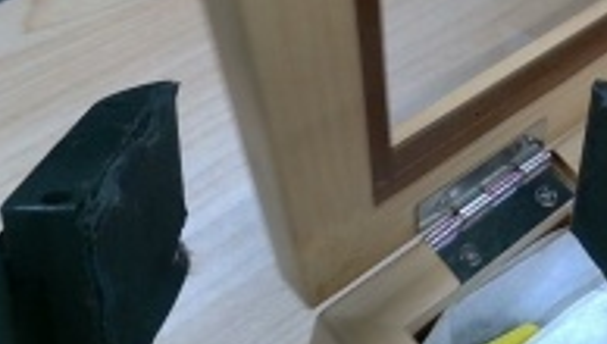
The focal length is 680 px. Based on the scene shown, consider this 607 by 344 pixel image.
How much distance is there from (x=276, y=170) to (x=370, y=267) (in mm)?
40

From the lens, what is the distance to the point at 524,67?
0.142m

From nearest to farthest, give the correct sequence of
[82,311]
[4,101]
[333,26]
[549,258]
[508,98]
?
[82,311], [333,26], [508,98], [549,258], [4,101]

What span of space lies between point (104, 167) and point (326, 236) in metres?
0.054

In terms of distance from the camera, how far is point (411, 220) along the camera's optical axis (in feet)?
0.451

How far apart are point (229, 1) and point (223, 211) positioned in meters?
0.140

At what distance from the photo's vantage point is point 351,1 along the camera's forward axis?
0.312 feet

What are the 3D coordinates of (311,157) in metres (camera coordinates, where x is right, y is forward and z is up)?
(0.001, 0.110, 0.002)

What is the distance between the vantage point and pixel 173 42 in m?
0.253

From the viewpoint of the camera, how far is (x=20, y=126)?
0.232 meters

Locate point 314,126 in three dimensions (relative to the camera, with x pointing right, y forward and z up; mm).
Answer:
(2, 106, 7)

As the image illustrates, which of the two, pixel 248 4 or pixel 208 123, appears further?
pixel 208 123

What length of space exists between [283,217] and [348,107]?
0.023 meters

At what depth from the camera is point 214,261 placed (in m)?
0.214

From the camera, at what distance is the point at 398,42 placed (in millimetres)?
259

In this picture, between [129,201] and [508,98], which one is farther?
[508,98]

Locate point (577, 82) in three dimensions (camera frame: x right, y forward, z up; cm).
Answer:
(6.1, 14.8, 2.0)

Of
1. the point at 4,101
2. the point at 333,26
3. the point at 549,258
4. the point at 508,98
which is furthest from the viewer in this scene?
the point at 4,101

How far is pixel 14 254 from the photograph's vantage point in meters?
0.075

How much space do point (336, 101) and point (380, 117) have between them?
0.038ft

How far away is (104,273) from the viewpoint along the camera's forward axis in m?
0.077

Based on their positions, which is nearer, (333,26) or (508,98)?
(333,26)

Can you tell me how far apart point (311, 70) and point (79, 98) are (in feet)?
0.529
